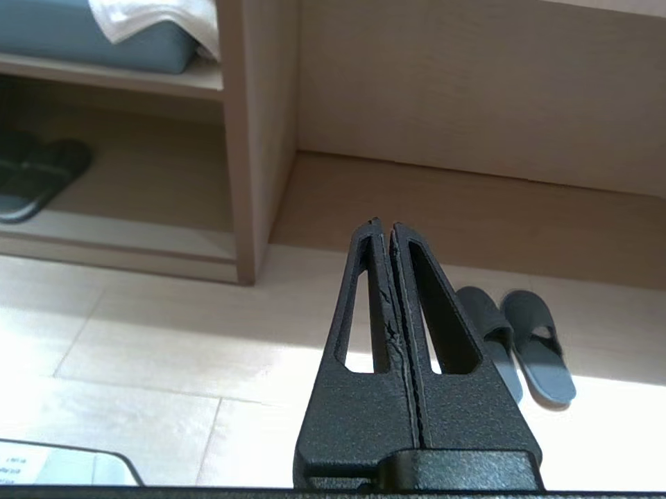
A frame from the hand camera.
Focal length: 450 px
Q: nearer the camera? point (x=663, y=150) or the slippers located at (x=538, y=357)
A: the slippers located at (x=538, y=357)
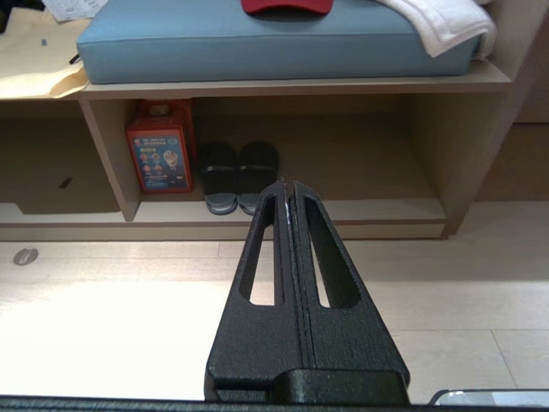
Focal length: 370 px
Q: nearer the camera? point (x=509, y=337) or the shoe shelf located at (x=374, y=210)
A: point (x=509, y=337)
